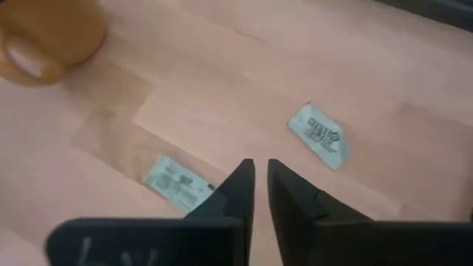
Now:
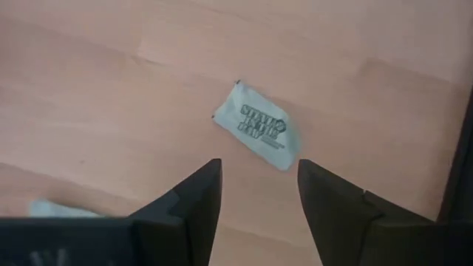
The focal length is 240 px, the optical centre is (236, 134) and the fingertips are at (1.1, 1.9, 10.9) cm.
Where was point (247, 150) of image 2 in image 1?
[309, 149]
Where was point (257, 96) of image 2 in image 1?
[321, 114]
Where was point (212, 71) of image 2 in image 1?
[291, 93]
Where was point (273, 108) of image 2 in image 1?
[331, 124]
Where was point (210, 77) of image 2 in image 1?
[289, 96]
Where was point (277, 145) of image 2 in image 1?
[331, 150]
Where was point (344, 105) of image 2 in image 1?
[385, 130]
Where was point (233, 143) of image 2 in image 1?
[299, 143]
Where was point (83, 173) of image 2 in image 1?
[192, 144]
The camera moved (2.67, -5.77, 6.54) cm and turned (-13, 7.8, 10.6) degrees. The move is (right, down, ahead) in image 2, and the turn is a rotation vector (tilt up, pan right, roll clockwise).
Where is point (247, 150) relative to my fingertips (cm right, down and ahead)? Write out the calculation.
Match in image 1: (309, 149)
Lens distortion: small
Corrected for the turn = (309, 149) rotated by (13, -7.8, -10.6) degrees = (272, 84)
Shift in y = 84 - 150 = -66 px
Pixels from centre = 84 - 134 = -50 px
Depth = (focal length * move down - pixels from centre * move ahead) / shift = (240 * (-5.77) - (-50) * 6.54) / (-66) = (-1384.8 - (-327)) / (-66) = -1057.8 / (-66) = 16.0 cm
Right of the camera = (x - centre x) * depth / focal length = (247 - 236) * 16.0 / 240 = 0.7 cm
Down from the camera = (y - centre y) * depth / focal length = (150 - 134) * 16.0 / 240 = 1.1 cm
Offset = (right, down, depth) - fingertips = (0.7, 1.1, 16.0) - (1.1, 1.9, 10.9) = (-0.4, -0.8, 5.1) cm
Between the fingers? no
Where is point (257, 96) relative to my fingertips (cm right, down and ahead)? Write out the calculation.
Match in image 1: (321, 114)
Lens distortion: small
Corrected for the turn = (321, 114) rotated by (13, -7.8, -10.6) degrees = (279, 46)
Shift in y = 46 - 96 = -50 px
Pixels from centre = 46 - 134 = -88 px
Depth = (focal length * move down - pixels from centre * move ahead) / shift = (240 * (-5.77) - (-88) * 6.54) / (-50) = (-1384.8 - (-575.52)) / (-50) = -809.28 / (-50) = 16.2 cm
Right of the camera = (x - centre x) * depth / focal length = (257 - 236) * 16.2 / 240 = 1.4 cm
Down from the camera = (y - centre y) * depth / focal length = (96 - 134) * 16.2 / 240 = -2.6 cm
Offset = (right, down, depth) - fingertips = (1.4, -2.6, 16.2) - (1.1, 1.9, 10.9) = (0.3, -4.5, 5.3) cm
Between the fingers? no
